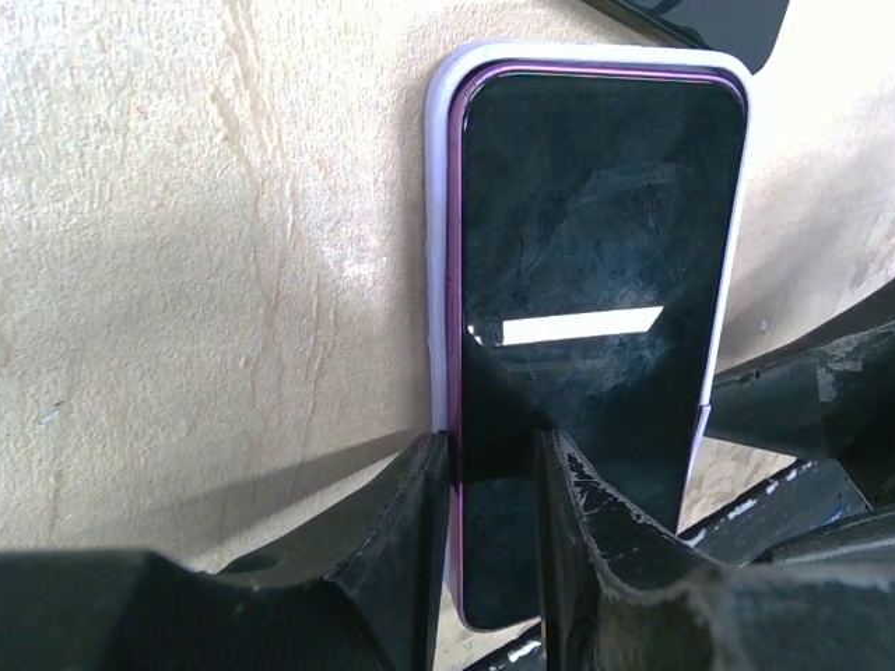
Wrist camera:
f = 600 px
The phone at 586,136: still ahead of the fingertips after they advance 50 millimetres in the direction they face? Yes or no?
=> no
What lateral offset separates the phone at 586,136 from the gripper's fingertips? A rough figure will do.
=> right 2 centimetres
